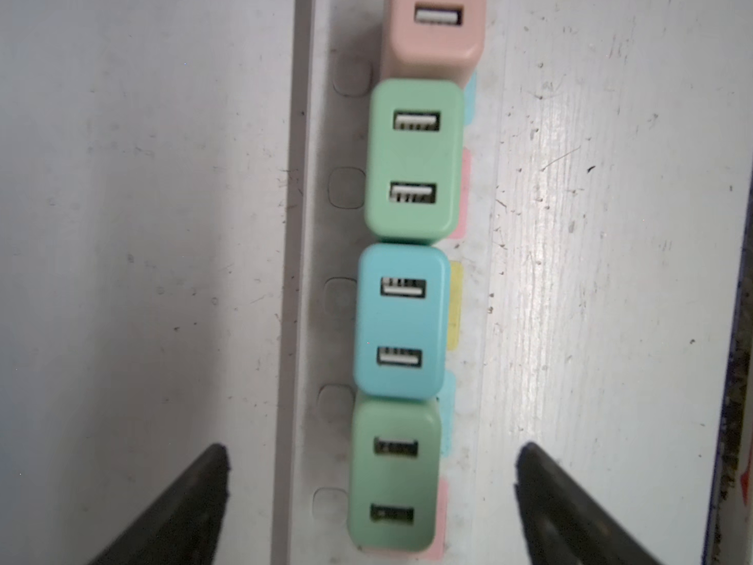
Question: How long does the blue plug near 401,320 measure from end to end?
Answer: Around 4.0 cm.

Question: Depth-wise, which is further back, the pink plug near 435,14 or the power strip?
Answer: The power strip.

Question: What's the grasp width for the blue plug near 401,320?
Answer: Around 2.5 cm.

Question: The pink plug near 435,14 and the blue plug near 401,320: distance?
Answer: Around 7.7 cm.

